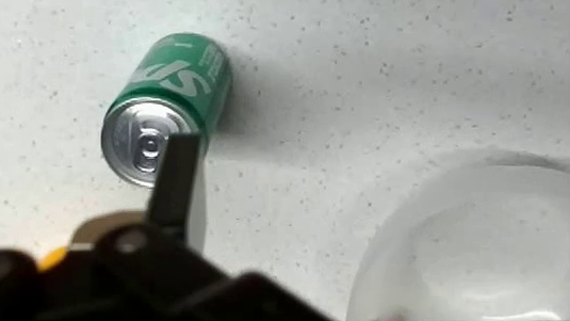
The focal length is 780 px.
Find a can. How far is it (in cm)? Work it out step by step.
Position in the image: (172, 98)
Edges: (128, 82), (209, 137)
Span in the image = √((209 - 128)² + (137 - 82)²) = 98 px
Actual span ≈ 5.4 cm
Distance from the camera = focal length · actual span / span in the image = 780 · 5.4 / 98 = 43.0 cm
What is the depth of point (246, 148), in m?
0.518
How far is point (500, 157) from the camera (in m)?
0.502
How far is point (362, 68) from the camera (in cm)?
48.9
